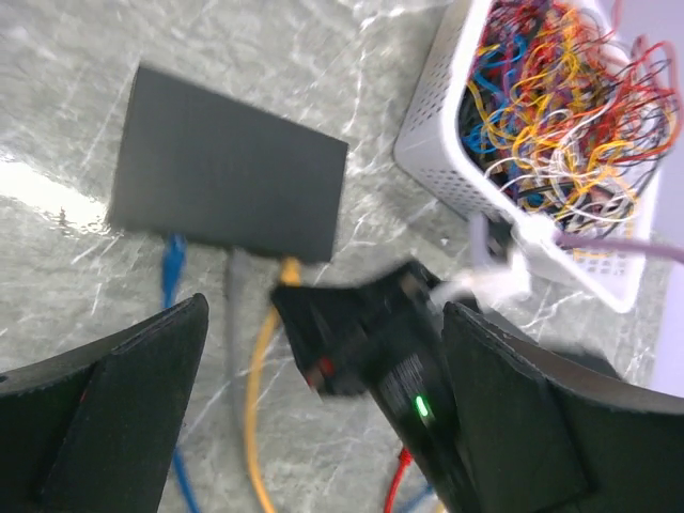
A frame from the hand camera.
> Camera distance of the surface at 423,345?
Estimated at 0.231 m.
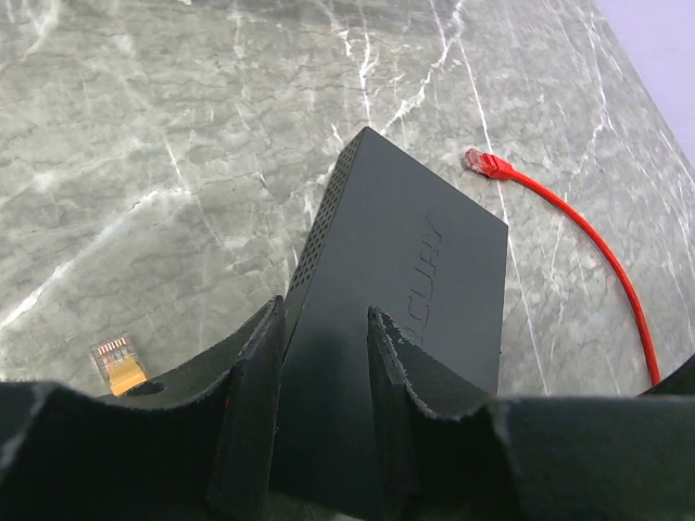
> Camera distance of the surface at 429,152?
Estimated at 0.264 m.
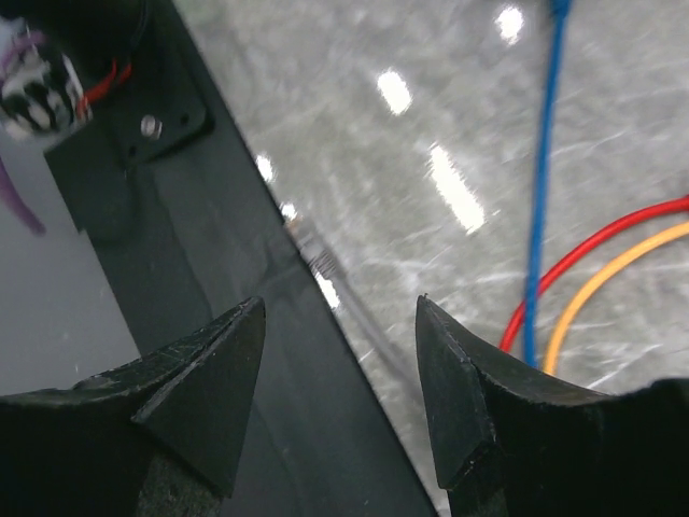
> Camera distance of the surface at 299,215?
Estimated at 0.262 m.
